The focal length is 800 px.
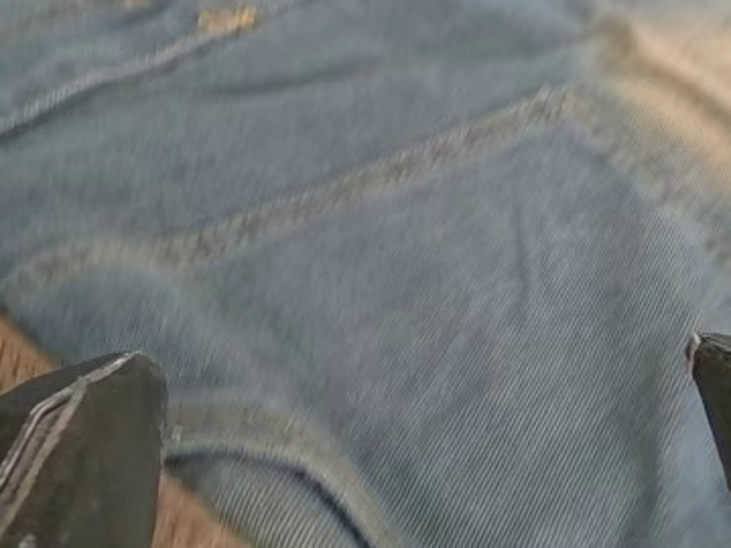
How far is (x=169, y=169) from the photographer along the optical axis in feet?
0.73

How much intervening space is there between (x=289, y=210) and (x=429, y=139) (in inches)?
1.89

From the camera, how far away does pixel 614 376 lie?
0.19m

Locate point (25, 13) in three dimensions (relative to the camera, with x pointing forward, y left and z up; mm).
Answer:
(266, 112, 86)

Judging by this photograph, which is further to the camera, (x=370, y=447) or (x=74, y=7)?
(x=74, y=7)

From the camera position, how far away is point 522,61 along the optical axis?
256mm

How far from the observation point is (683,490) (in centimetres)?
17.1

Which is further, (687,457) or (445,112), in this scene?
(445,112)

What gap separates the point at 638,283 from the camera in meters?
0.21

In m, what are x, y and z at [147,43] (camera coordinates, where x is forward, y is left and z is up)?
(0.253, 0.068, 0.072)

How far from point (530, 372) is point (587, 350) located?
1.6 centimetres

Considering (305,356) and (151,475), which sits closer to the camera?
(151,475)

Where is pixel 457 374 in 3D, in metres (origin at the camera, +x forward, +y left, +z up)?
(0.189, -0.022, -0.024)

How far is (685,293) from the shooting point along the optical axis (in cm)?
20.4

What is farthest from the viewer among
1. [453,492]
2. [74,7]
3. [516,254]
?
[74,7]

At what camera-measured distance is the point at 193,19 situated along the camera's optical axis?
26.3cm

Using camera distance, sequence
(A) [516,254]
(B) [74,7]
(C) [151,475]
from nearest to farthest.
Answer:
(C) [151,475] < (A) [516,254] < (B) [74,7]

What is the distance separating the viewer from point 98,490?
76 millimetres

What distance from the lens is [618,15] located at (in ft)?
0.90

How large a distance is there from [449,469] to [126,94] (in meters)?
0.15

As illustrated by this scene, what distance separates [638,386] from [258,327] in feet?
0.30

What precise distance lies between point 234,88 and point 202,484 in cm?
12.5

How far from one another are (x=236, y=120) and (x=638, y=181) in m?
0.12
